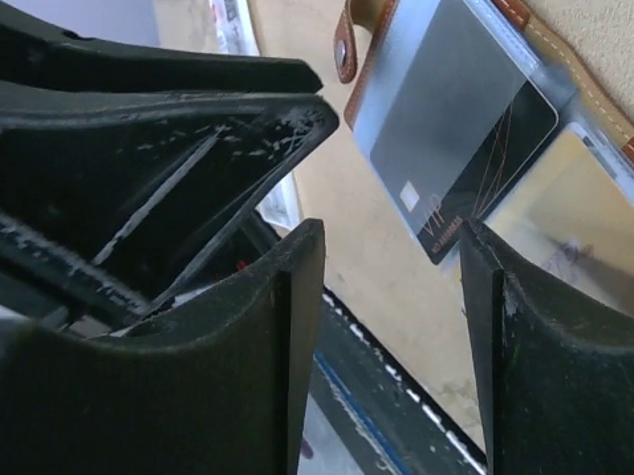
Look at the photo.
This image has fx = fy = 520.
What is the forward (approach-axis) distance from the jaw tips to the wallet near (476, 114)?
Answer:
Counting only the direction the gripper points, the wallet near (476, 114) is ahead of the jaw tips by 3.0 cm.
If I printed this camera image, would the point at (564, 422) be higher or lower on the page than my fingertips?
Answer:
In the camera image, the point at (564, 422) appears lower than the fingertips.
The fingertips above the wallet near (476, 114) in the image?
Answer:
No.
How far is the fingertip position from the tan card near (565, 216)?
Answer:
The distance separating the tan card near (565, 216) from the fingertips is 4.8 cm.
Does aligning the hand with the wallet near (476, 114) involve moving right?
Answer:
Yes.
